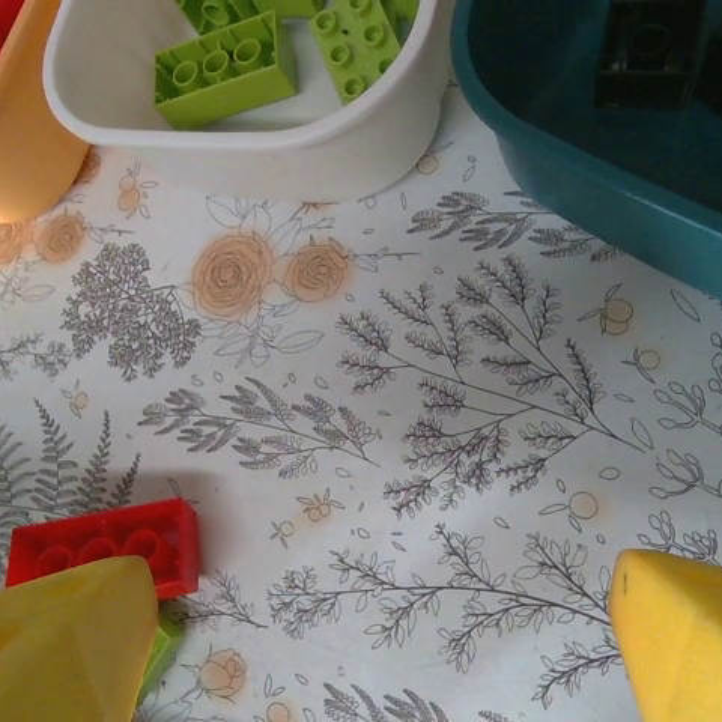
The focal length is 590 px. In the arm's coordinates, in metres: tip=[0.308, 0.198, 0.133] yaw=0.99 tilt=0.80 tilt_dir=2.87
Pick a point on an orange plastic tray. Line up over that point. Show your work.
Orange plastic tray: pixel (8, 161)
Where the gripper would land: (485, 565)
Gap right in the picture ≈ -0.195 m
Gap up in the picture ≈ 0.175 m
Picture right, in the arm's axes = (cos(yaw), sin(yaw)) = (cos(0.99), sin(0.99)) = (0.549, 0.836)
Picture up, in the arm's axes = (-sin(yaw), cos(yaw)) = (-0.836, 0.549)
Move = gap right · picture right + gap up · picture up = -0.195 · (0.549, 0.836) + 0.175 · (-0.836, 0.549) = (-0.253, -0.067) m
New position = tip + move = (0.308, 0.198) + (-0.253, -0.067) = (0.055, 0.131) m
Length of the move = √((-0.253)² + (-0.067)²) = 0.262 m
Lined up before moving (within 0.02 m)? 0.262 ≥ 0.02, so no
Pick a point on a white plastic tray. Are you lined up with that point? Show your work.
White plastic tray: pixel (300, 149)
Where the gripper would land: (485, 565)
Gap right in the picture ≈ -0.043 m
Gap up in the picture ≈ 0.132 m
Picture right, in the arm's axes = (cos(yaw), sin(yaw)) = (cos(0.99), sin(0.99)) = (0.549, 0.836)
Picture up, in the arm's axes = (-sin(yaw), cos(yaw)) = (-0.836, 0.549)
Move = gap right · picture right + gap up · picture up = -0.043 · (0.549, 0.836) + 0.132 · (-0.836, 0.549) = (-0.134, 0.037) m
New position = tip + move = (0.308, 0.198) + (-0.134, 0.037) = (0.174, 0.235) m
Length of the move = √((-0.134)² + 0.037²) = 0.139 m
Lined up (within 0.02 m)? 0.139 ≥ 0.02, so no
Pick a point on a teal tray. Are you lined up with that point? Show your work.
Teal tray: pixel (609, 169)
Where the gripper would land: (485, 565)
Gap right in the picture ≈ 0.050 m
Gap up in the picture ≈ 0.099 m
Picture right, in the arm's axes = (cos(yaw), sin(yaw)) = (cos(0.99), sin(0.99)) = (0.549, 0.836)
Picture up, in the arm's axes = (-sin(yaw), cos(yaw)) = (-0.836, 0.549)
Move = gap right · picture right + gap up · picture up = 0.050 · (0.549, 0.836) + 0.099 · (-0.836, 0.549) = (-0.055, 0.096) m
New position = tip + move = (0.308, 0.198) + (-0.055, 0.096) = (0.253, 0.294) m
Length of the move = √((-0.055)² + 0.096²) = 0.111 m
Lined up (within 0.02 m)? 0.111 ≥ 0.02, so no
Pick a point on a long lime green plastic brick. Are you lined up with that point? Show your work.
Long lime green plastic brick: pixel (239, 68)
Where the gripper would land: (485, 565)
Gap right in the picture ≈ -0.090 m
Gap up in the picture ≈ 0.214 m
Picture right, in the arm's axes = (cos(yaw), sin(yaw)) = (cos(0.99), sin(0.99)) = (0.549, 0.836)
Picture up, in the arm's axes = (-sin(yaw), cos(yaw)) = (-0.836, 0.549)
Move = gap right · picture right + gap up · picture up = -0.090 · (0.549, 0.836) + 0.214 · (-0.836, 0.549) = (-0.228, 0.042) m
New position = tip + move = (0.308, 0.198) + (-0.228, 0.042) = (0.080, 0.240) m
Length of the move = √((-0.228)² + 0.042²) = 0.232 m
Lined up (within 0.02 m)? 0.232 ≥ 0.02, so no
